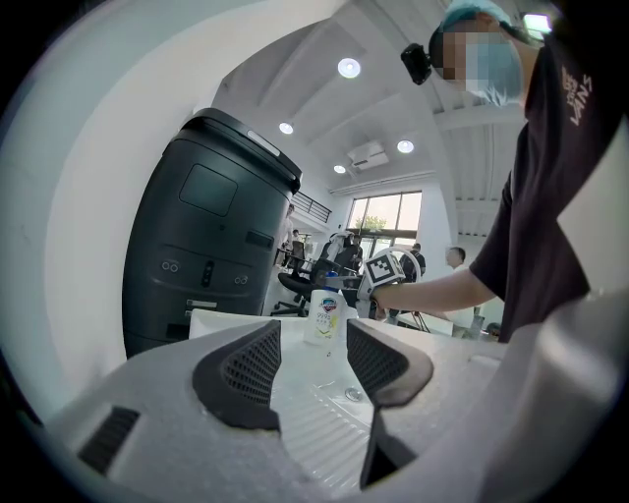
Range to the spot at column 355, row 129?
3.97 m
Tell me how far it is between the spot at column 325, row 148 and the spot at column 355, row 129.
1.57 m
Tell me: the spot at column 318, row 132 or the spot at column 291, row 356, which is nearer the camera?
the spot at column 291, row 356
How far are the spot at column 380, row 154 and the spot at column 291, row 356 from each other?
5.96 m
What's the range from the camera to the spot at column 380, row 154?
4.45 m
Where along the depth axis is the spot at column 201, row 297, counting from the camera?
0.40 m
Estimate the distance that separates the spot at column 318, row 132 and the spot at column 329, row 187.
2.96 m
